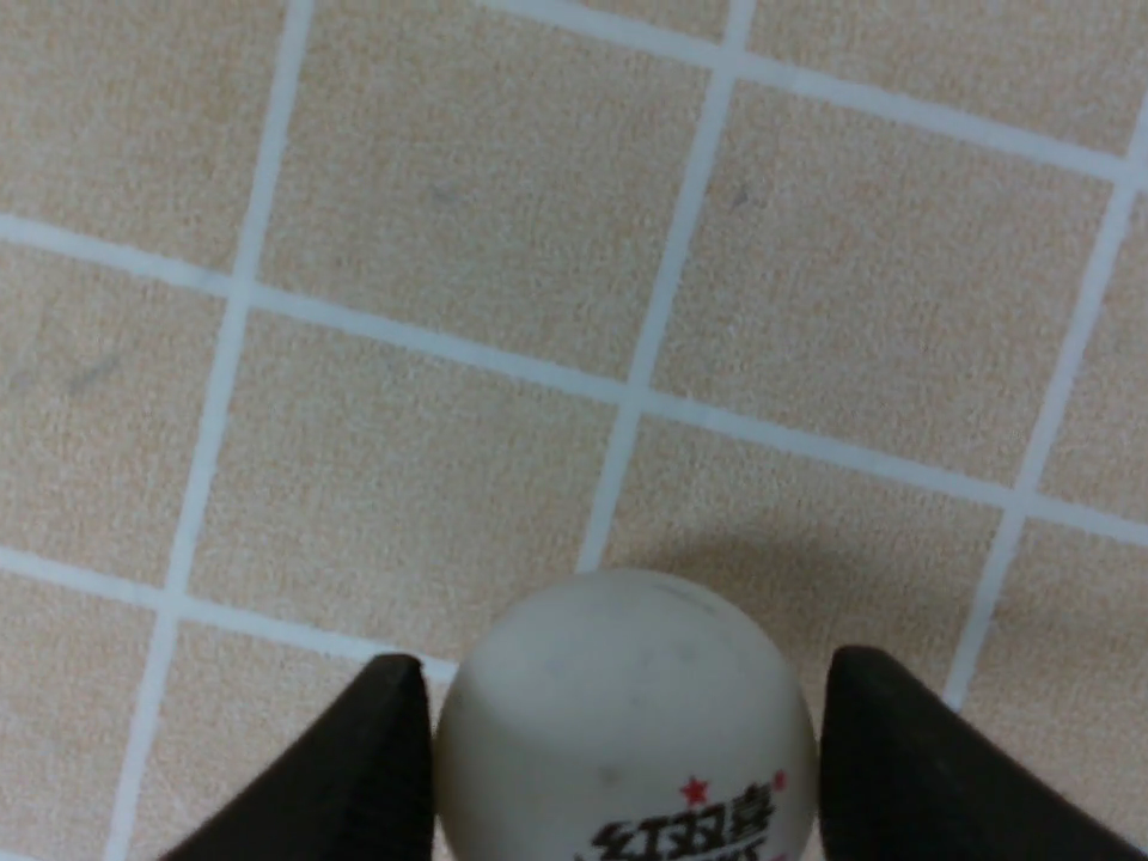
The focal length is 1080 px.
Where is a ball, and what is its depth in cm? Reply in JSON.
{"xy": [626, 731], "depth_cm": 9.8}
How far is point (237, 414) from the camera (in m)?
0.129
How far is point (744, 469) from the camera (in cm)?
13.0
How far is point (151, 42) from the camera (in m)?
0.123
